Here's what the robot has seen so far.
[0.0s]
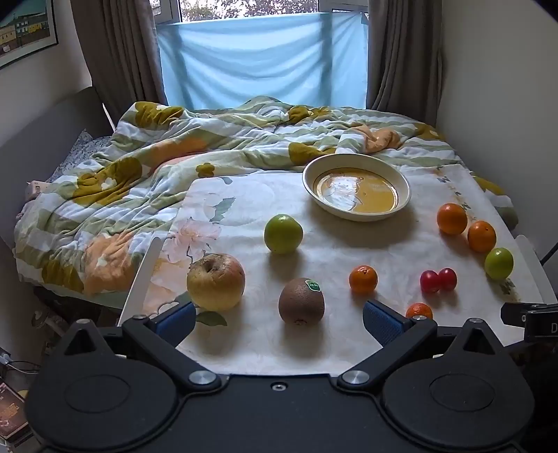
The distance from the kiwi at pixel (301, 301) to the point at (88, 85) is 72.1 in.
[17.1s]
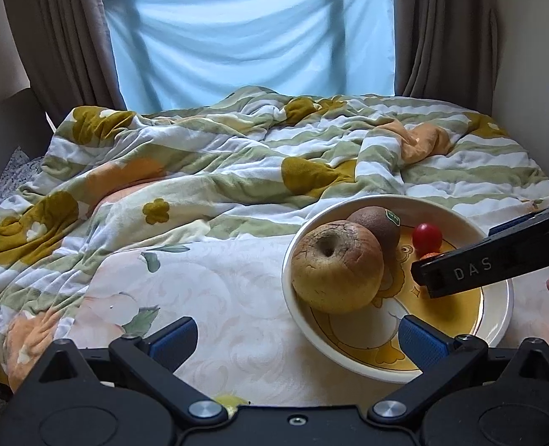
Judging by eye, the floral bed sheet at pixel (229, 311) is 10.4 in from the camera.
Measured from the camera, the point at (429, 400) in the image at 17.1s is 2.3 in away.
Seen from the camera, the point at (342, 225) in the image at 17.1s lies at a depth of 9.1 in.
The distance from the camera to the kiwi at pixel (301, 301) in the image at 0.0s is 10.9 in.
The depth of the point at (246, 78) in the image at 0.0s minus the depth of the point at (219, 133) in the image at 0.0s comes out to 16.1 in.
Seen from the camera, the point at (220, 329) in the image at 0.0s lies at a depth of 11.7 in.
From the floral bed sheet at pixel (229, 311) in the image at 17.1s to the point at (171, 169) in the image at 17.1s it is 25.2 in.
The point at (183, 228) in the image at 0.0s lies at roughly 16.5 in from the camera.
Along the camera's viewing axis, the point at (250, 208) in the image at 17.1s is 26.6 in out.
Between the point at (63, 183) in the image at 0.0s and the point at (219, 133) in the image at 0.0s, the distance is 26.1 in.
